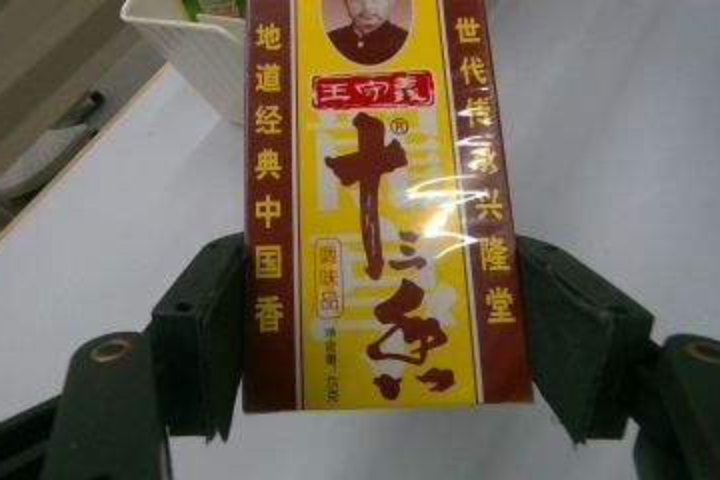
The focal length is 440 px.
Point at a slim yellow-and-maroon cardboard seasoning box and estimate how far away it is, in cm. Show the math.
Pixel: (387, 313)
Opposite edges: (247, 206), (509, 206)
Size in pixels = 509 − 247 = 262 px
True size ≈ 5.1 cm
Depth = focal length × true size / size in pixels = 440 × 5.1 / 262 = 8.6 cm
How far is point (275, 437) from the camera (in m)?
0.18
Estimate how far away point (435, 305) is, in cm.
8.0
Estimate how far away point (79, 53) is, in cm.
120.1
